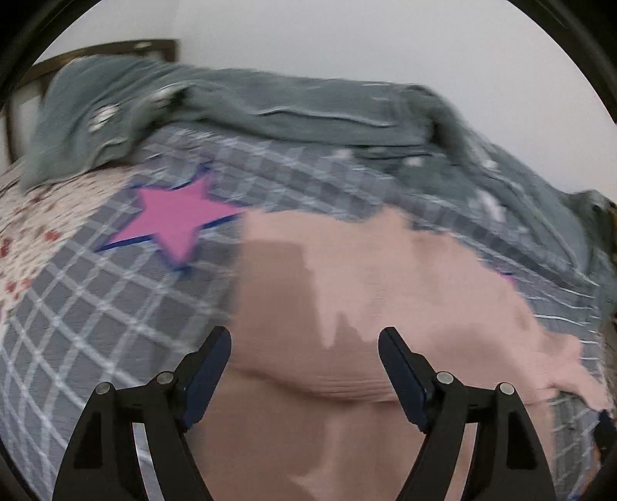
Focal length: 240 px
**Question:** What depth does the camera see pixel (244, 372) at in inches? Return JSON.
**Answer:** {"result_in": 5.2}

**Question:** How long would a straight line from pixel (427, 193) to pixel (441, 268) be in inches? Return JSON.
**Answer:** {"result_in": 5.0}

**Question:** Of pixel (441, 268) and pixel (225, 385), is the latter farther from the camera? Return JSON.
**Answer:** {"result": false}

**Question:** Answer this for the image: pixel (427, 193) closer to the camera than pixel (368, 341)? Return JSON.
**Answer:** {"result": false}

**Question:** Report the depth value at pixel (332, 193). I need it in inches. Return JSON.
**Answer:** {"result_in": 11.9}

